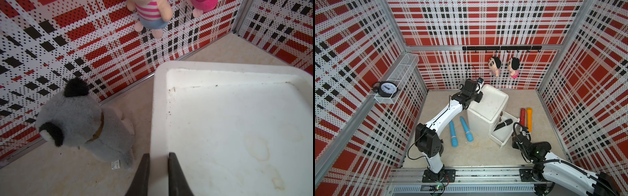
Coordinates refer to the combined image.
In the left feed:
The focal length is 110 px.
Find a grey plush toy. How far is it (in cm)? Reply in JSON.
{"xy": [81, 122], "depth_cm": 22.0}
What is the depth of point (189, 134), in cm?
12.3
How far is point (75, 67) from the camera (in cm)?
34.9
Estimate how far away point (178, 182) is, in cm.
6.3
